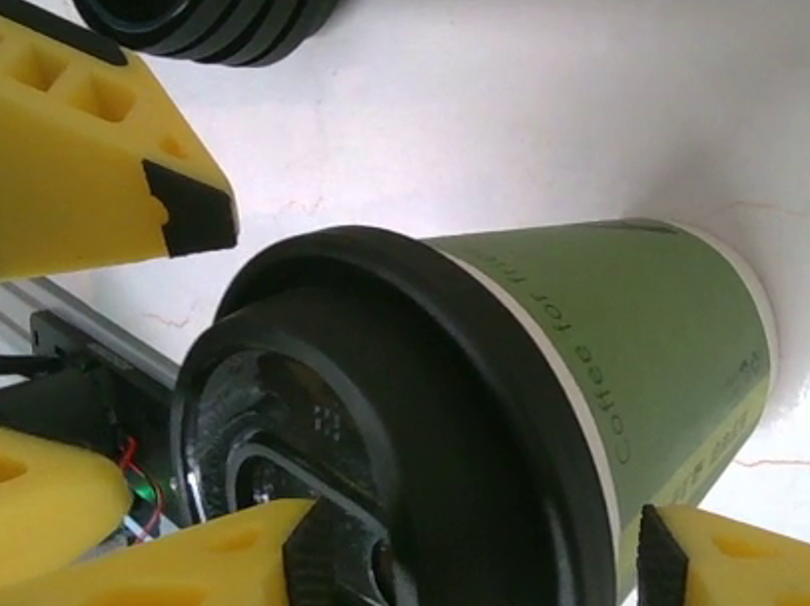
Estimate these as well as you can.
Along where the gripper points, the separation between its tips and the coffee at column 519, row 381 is 1.6 cm.
